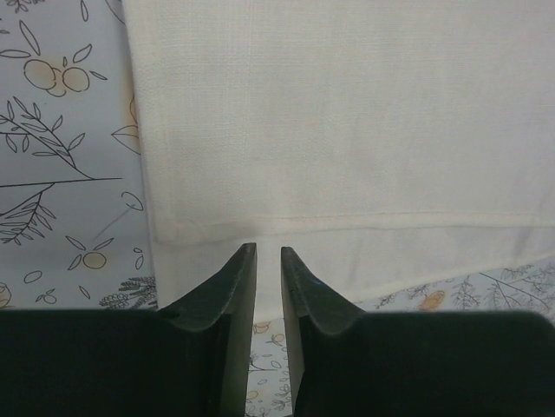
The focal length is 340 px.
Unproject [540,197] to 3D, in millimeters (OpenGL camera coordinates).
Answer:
(180, 9, -224)

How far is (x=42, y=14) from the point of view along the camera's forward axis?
10.5cm

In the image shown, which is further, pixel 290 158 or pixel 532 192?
pixel 532 192

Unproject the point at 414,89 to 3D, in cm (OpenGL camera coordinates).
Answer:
(6.7, 5.7, -15.7)

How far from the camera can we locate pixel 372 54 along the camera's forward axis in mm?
143

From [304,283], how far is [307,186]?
74mm

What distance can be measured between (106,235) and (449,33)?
0.573 feet

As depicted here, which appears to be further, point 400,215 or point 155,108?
point 400,215

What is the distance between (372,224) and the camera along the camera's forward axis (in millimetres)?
189

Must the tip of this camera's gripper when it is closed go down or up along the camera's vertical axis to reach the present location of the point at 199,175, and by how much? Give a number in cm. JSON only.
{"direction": "up", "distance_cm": 3.3}

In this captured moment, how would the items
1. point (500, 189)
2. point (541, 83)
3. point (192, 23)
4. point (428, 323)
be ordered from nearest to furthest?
point (428, 323)
point (192, 23)
point (541, 83)
point (500, 189)

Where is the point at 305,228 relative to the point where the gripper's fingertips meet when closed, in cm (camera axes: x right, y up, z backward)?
(1.9, 0.9, -2.7)

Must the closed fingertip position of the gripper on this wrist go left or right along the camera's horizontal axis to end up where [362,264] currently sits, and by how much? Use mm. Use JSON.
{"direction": "right", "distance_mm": 56}

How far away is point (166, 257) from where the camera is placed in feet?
0.52

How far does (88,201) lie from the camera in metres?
0.14

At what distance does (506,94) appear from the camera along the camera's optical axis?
0.571 feet

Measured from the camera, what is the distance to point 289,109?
144 millimetres

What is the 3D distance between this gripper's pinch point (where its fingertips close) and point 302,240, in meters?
0.04

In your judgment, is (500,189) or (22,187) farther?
(500,189)

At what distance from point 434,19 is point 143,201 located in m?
0.15

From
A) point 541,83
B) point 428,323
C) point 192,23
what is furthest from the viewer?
point 541,83

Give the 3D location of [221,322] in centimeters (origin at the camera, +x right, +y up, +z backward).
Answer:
(-1.0, -2.2, -6.8)

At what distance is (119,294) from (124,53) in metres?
0.11

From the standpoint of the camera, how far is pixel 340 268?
7.82 inches

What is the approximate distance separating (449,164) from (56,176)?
0.621ft

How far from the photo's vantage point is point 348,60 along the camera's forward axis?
14.1 centimetres
